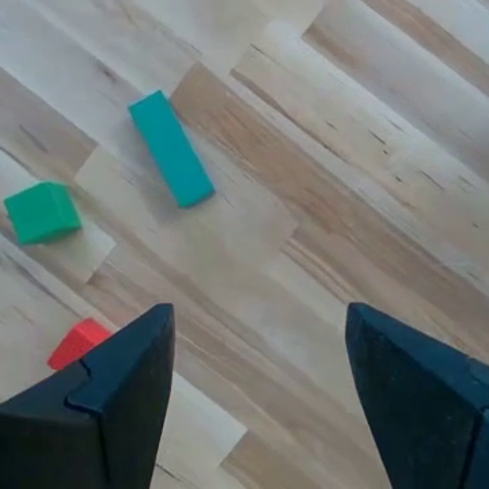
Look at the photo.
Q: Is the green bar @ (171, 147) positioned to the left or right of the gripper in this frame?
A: left
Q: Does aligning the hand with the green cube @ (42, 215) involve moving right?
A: nope
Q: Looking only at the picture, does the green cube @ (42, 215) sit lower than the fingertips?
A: nope
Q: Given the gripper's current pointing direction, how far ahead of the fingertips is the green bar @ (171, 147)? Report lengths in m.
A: approx. 0.187 m
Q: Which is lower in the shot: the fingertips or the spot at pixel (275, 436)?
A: the spot at pixel (275, 436)
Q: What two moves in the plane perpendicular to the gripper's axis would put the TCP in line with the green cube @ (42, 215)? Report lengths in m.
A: 0.120 m to the left, then 0.020 m down
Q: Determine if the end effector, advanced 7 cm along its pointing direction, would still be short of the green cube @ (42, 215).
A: yep
